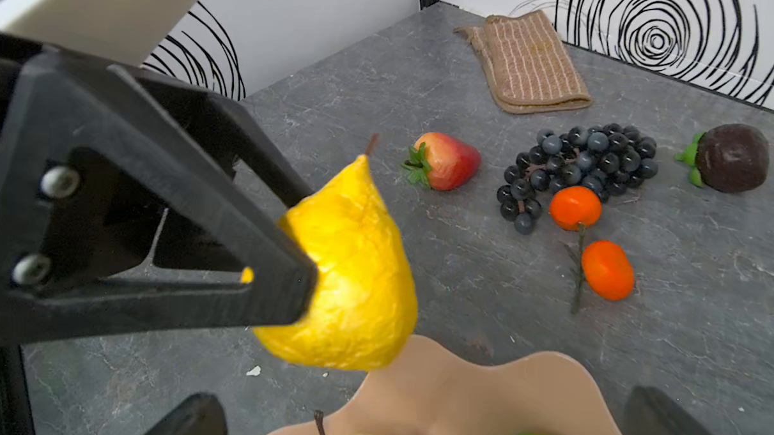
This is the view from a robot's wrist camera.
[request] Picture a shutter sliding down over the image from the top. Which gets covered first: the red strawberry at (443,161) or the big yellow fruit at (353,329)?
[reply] the red strawberry
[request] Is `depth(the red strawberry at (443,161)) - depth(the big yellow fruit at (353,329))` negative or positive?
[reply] positive
